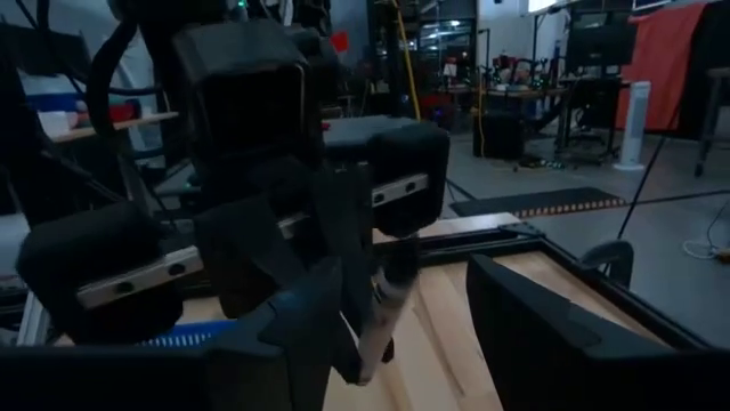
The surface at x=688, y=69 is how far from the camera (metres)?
3.75 m.

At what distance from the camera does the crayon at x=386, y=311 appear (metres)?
0.13 m.

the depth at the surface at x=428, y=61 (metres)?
5.05 m.

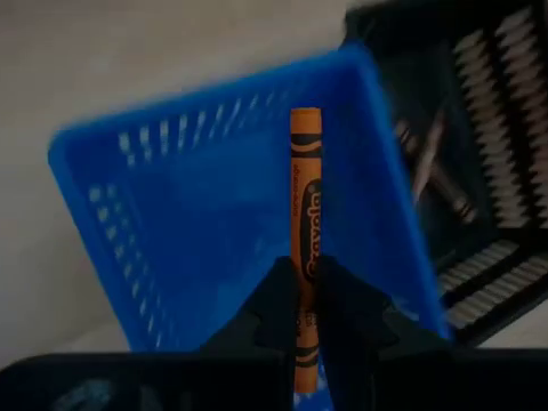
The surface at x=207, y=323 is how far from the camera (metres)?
0.18 m.

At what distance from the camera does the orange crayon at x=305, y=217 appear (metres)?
0.10 m.

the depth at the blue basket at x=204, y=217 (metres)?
0.18 m.

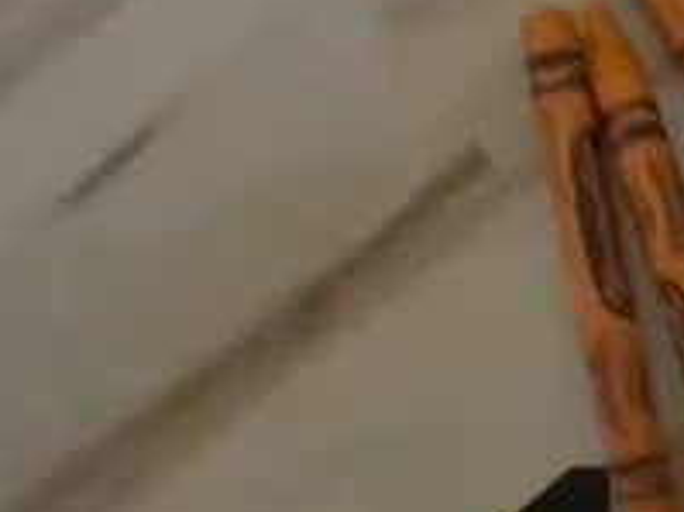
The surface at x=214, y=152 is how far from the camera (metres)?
0.19 m.

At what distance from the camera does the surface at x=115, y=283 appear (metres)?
0.19 m.

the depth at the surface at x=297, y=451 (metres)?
0.18 m.

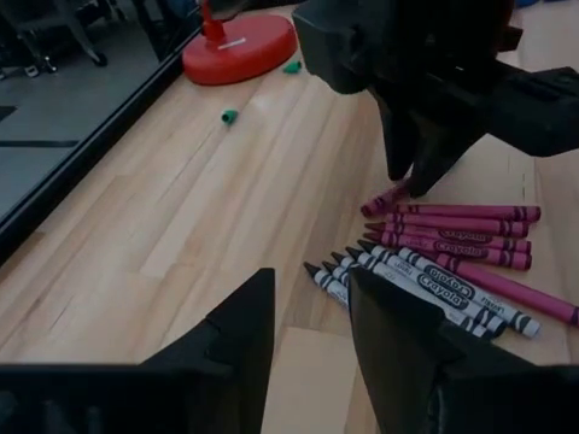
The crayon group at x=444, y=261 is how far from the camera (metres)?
0.22 m.

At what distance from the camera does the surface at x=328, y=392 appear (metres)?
0.19 m.

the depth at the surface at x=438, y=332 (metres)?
0.07 m.

